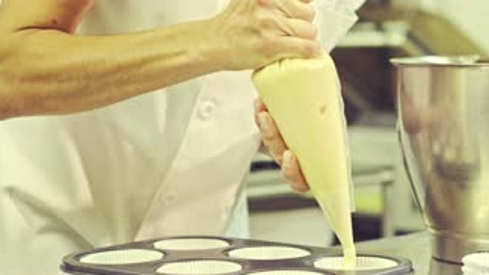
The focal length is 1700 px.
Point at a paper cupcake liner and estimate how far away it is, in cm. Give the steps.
Pixel: (199, 268)
Endpoints: (157, 269), (242, 266)
Apparent size = sqrt((242 - 157)^2 + (269 - 266)^2) = 85 px
True size ≈ 7.2 cm
Depth = focal length * true size / apparent size = 1700 * 7.2 / 85 = 144.0 cm
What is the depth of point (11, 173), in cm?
176.3
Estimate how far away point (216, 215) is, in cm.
179.1
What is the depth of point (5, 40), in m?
1.585
